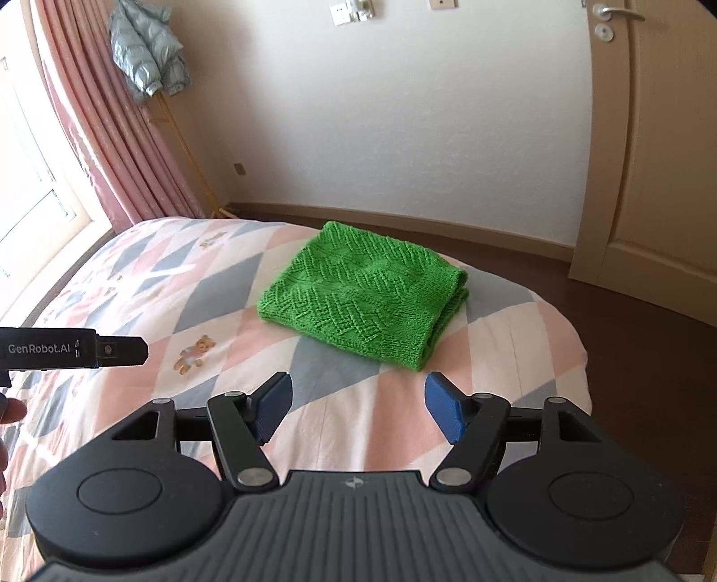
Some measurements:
1. Say the depth of the spot at 177,132. Use cm. Leave out the unit.
153.7
2. Which would the camera see as farther away: the spot at 275,442 or the spot at 308,263?
spot at 308,263
3. Estimate the depth separation of the spot at 405,67 relative to the spot at 219,391. Use cm. Leave out the unit.
56.1
4. If I'm looking through this camera, how far away is the garment near 361,296 (cm)? Leave out the unit.
45.6
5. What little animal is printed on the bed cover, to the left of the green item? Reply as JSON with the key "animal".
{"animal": "bear"}
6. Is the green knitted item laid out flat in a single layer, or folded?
Folded
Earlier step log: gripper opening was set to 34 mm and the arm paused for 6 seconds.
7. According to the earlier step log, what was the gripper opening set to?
The gripper opening was set to 34 mm.
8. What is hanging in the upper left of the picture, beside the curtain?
It is a shiny, light grey-blue puffy jacket.
